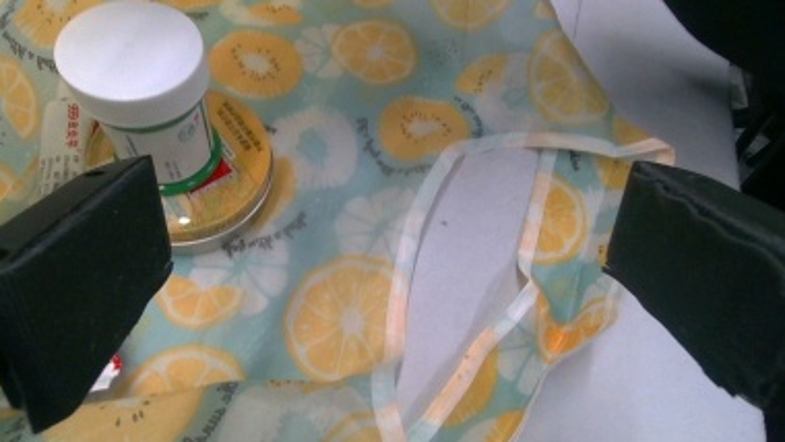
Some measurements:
The white lid at (127, 52) lies at roughly 12.9 cm from the camera.
The fabric at (401, 67) lies at roughly 24.8 cm from the camera.
Side to side, the width of the white lid at (127, 52) is about 3.9 cm.
